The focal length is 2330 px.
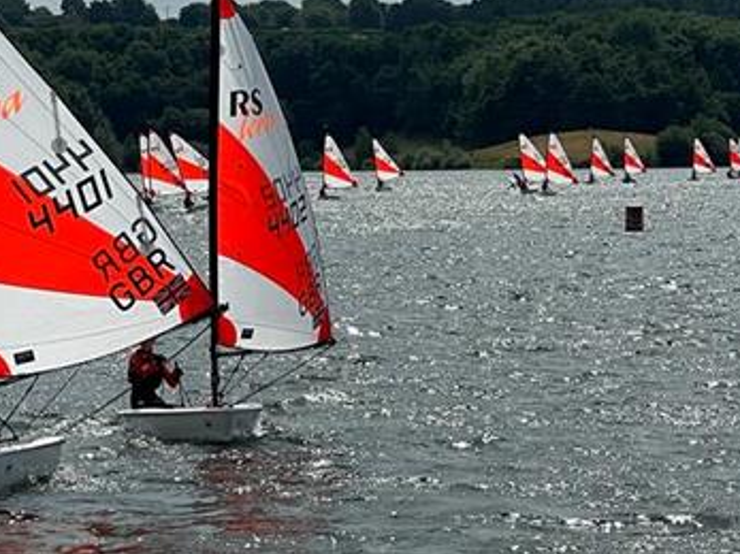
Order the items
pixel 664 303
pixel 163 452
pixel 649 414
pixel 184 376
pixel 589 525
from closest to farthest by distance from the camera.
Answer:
pixel 589 525
pixel 163 452
pixel 649 414
pixel 184 376
pixel 664 303

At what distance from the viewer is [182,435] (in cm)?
3123

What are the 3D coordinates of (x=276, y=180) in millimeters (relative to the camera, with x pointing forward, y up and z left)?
(32959, 1376, 1331)

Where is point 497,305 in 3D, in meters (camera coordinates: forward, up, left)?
(61.12, -0.75, -3.35)

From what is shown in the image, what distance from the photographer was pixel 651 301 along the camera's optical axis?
204ft

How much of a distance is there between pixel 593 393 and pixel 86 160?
1367 cm

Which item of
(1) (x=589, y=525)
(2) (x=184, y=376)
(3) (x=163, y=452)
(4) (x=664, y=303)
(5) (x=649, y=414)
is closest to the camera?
(1) (x=589, y=525)

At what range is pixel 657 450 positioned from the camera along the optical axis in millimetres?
32148

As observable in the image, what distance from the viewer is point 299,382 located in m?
40.7

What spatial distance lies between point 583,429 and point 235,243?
20.1 ft

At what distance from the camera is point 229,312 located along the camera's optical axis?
32.6 meters

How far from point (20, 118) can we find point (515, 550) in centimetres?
832

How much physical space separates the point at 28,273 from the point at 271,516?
186 inches

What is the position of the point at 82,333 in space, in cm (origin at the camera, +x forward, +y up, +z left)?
(2907, -71, 361)

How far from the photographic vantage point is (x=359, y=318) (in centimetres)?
5645

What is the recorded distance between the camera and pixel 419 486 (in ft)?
94.8

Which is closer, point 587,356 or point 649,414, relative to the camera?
point 649,414

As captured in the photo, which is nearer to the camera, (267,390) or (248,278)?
(248,278)

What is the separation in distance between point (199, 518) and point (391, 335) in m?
25.7

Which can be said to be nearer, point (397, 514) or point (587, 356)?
point (397, 514)

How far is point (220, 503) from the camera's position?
27056mm

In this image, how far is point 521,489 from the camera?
28737 millimetres

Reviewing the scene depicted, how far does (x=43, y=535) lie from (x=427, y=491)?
555 centimetres
